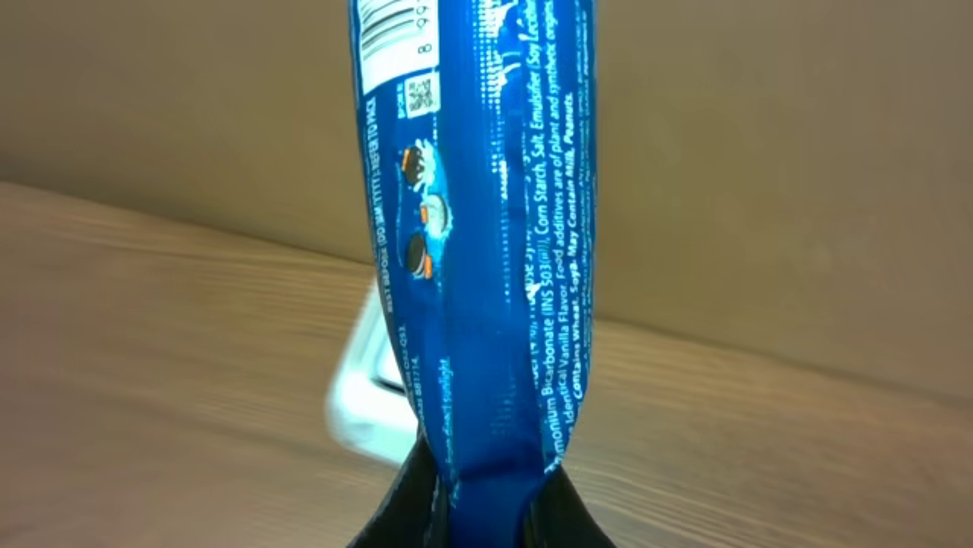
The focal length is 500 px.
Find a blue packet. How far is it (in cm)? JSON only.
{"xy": [475, 67], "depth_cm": 6.2}
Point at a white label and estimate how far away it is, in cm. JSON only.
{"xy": [393, 38], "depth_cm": 6.7}
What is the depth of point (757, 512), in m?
0.336
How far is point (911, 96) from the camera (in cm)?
25.1
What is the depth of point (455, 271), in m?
0.066
